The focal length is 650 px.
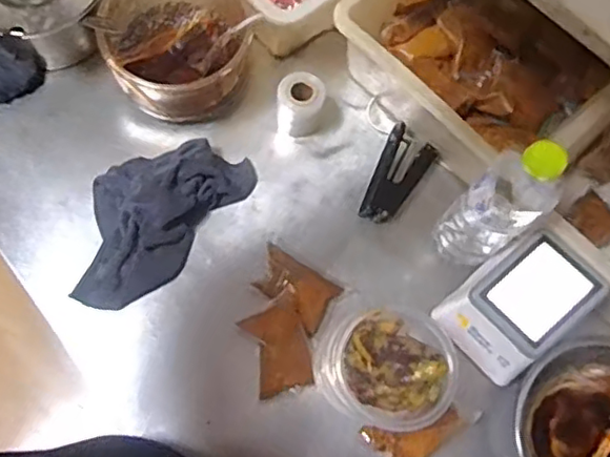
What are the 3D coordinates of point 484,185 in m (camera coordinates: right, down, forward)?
(0.165, -0.041, 0.630)

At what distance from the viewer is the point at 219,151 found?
76.3 cm

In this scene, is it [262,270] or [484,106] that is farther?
[484,106]

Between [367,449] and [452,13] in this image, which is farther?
[452,13]

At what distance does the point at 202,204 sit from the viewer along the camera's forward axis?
716 millimetres

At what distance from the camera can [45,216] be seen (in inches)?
28.48

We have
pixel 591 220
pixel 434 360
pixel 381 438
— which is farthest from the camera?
pixel 591 220

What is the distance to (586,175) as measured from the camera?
788 millimetres

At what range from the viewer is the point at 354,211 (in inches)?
30.33

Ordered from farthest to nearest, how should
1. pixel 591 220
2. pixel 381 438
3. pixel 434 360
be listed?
pixel 591 220, pixel 381 438, pixel 434 360

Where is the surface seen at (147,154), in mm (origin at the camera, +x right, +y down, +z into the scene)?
(-191, -89, 762)

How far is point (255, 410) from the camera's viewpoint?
2.237 feet

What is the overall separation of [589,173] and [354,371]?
1.271 ft

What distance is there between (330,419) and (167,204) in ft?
0.93

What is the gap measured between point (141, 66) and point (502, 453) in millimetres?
590

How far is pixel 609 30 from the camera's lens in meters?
0.49

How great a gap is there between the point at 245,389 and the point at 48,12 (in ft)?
1.56

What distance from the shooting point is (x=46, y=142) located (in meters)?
0.74

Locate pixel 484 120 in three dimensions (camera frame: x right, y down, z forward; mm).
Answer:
(209, -129, 794)

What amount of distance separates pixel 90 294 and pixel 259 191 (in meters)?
0.22

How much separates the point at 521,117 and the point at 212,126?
36.4 centimetres

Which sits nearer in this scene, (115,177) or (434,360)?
(434,360)

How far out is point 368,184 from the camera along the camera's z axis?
77.7 cm
